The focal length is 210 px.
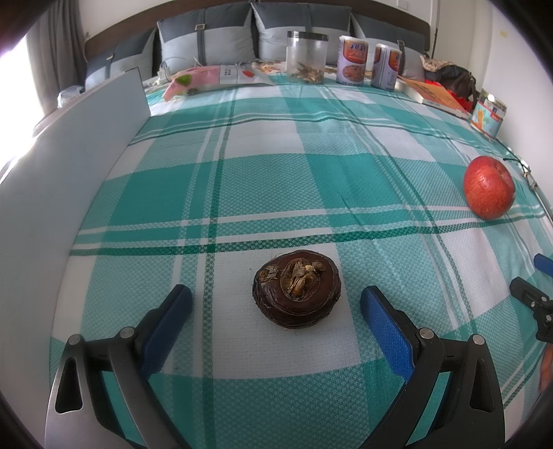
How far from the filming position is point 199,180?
6.73 inches

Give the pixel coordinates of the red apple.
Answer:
(489, 187)

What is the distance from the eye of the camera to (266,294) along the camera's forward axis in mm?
96

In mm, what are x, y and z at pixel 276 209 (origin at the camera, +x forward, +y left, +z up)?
(149, -2, 13)

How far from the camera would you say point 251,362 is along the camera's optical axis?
0.090 meters

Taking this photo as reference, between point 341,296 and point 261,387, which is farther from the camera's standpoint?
point 341,296

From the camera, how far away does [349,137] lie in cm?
21.2

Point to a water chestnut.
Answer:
(296, 288)

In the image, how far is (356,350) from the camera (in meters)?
0.091

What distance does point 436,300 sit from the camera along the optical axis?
10.2cm

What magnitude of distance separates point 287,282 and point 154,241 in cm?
9.9

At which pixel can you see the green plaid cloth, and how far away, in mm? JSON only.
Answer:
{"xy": [262, 193], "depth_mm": 160}

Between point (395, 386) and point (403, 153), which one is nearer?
point (395, 386)

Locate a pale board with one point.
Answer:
[86, 138]

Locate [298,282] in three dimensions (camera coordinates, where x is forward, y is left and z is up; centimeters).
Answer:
(9.6, -1.1, -2.5)

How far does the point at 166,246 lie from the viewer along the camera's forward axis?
0.132 meters

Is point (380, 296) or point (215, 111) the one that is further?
point (215, 111)

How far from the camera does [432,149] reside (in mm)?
214

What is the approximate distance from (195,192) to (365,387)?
177 millimetres

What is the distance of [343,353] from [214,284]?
3.16 inches

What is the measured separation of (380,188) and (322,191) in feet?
0.173
